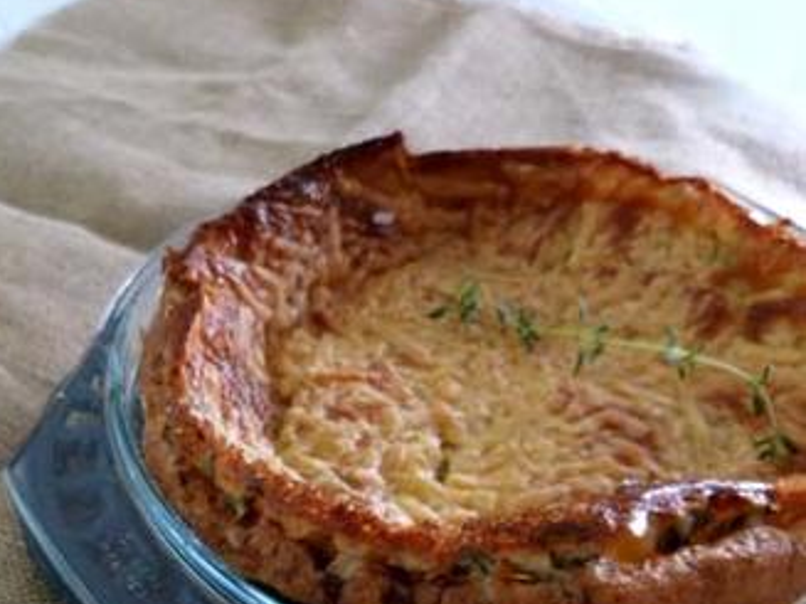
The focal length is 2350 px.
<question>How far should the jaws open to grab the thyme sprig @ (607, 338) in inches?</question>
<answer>About 0.7 in.</answer>
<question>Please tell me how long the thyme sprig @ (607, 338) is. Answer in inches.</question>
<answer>It comes to about 4.1 in.</answer>
